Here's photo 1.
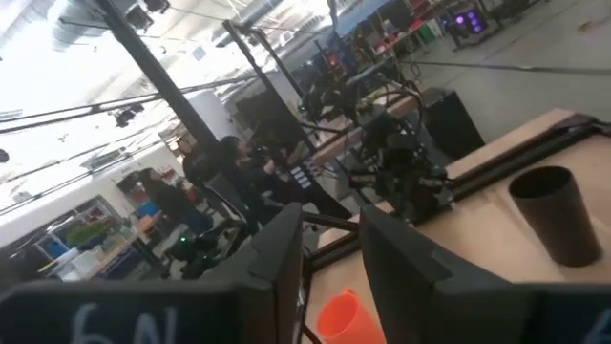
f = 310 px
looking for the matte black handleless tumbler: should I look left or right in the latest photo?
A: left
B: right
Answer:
B
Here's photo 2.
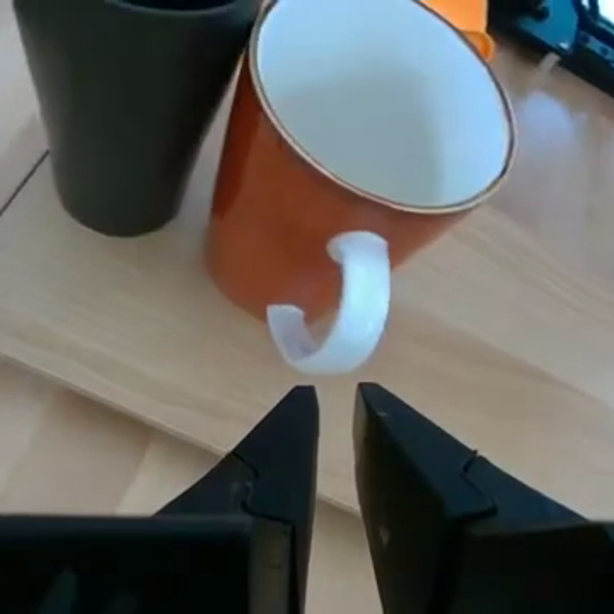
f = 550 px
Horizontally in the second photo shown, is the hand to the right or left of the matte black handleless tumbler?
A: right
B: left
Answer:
A
